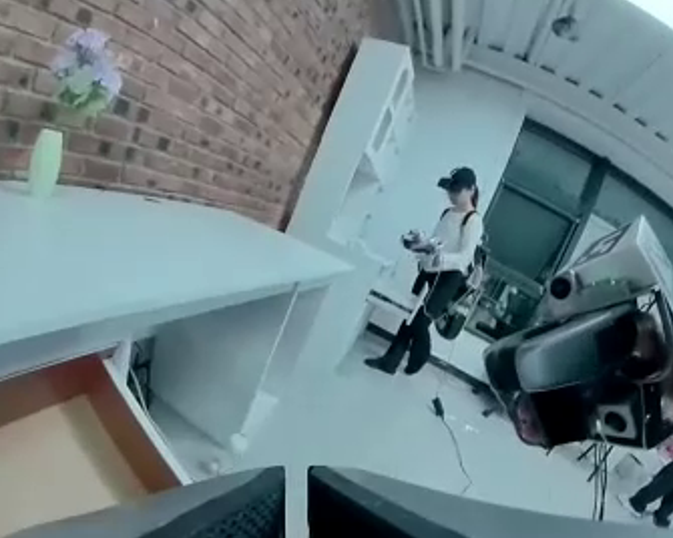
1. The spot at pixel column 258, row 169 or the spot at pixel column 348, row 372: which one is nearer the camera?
the spot at pixel column 258, row 169
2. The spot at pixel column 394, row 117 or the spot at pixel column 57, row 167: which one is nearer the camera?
the spot at pixel column 57, row 167
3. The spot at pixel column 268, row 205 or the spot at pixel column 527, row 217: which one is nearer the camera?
the spot at pixel column 268, row 205
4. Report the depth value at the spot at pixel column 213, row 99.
0.98m
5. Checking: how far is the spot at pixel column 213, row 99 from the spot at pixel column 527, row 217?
3.08m
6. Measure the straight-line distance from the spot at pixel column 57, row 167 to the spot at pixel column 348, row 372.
1.94m
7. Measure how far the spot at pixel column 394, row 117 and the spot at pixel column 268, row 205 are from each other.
1.01m
